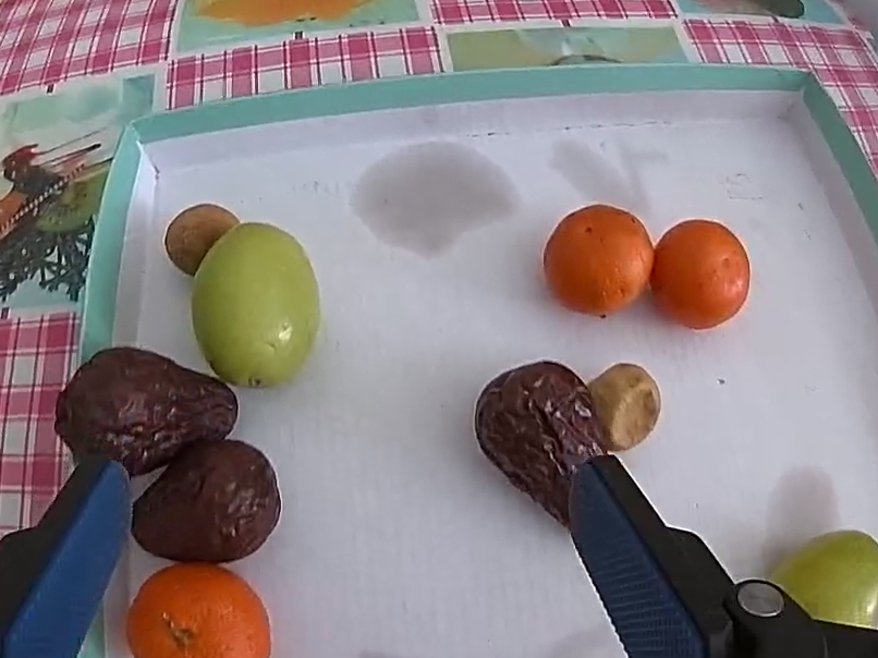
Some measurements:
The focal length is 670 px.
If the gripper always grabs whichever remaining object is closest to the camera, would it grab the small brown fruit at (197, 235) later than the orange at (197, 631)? yes
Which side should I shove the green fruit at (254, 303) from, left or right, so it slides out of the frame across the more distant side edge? left
